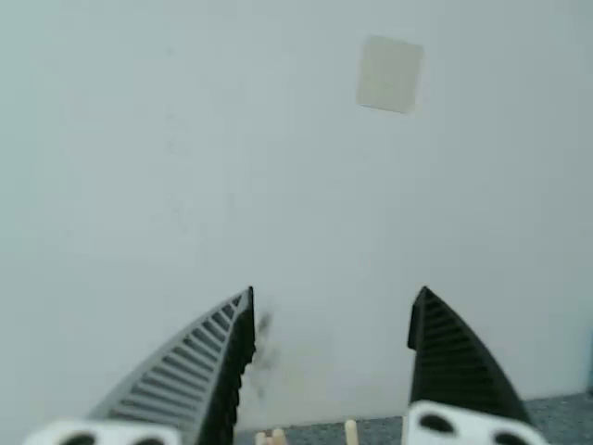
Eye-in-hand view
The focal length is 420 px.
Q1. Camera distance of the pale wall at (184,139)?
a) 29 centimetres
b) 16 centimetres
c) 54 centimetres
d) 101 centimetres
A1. a)

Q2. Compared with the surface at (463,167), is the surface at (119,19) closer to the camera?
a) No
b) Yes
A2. b)

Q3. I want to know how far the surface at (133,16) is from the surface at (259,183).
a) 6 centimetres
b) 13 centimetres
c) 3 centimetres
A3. b)

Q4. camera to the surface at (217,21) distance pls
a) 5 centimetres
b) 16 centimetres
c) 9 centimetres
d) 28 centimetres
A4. d)

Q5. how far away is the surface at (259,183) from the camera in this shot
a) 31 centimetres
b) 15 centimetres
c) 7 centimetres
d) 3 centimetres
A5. a)

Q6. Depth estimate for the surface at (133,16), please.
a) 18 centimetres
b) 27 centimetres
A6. b)

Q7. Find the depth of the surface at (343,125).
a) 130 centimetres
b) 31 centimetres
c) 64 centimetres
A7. b)

